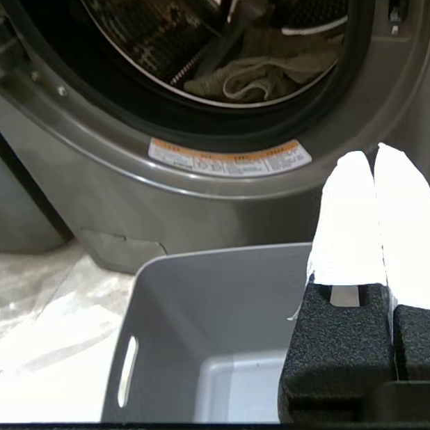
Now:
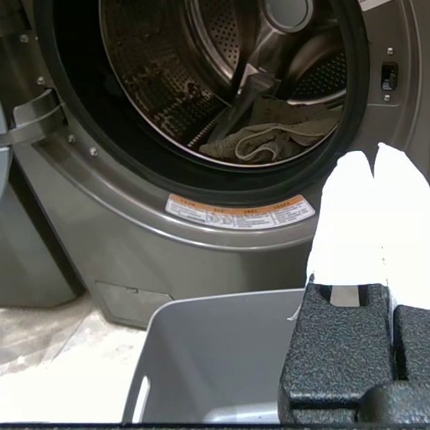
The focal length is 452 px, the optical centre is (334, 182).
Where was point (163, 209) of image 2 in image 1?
[146, 155]
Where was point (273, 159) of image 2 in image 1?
[265, 98]
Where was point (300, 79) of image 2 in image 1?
[296, 4]
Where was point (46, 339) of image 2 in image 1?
[37, 285]
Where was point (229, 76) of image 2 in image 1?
[217, 0]
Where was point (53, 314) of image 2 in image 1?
[42, 259]
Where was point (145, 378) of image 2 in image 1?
[133, 338]
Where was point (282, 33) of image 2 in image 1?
out of view
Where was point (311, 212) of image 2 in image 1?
[307, 159]
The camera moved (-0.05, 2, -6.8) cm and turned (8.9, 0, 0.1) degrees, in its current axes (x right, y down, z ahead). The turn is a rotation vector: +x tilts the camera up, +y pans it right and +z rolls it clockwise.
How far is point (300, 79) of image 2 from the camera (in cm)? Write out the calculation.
Same point in image 1: (296, 4)
Lens distortion: small
With the camera's turn undone = (296, 4) rotated by (-8.9, 0, -0.1) degrees = (298, 81)
Shift in x = 298 - 300 = -2 px, too small to triangulate
Depth ≈ 113.0 cm
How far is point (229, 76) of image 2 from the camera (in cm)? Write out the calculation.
Same point in image 1: (217, 0)
Lens distortion: small
With the camera's turn undone = (217, 0) rotated by (-8.9, 0, -0.1) degrees = (222, 78)
Shift in x = 222 - 229 = -7 px, too small to triangulate
Depth ≈ 114.9 cm
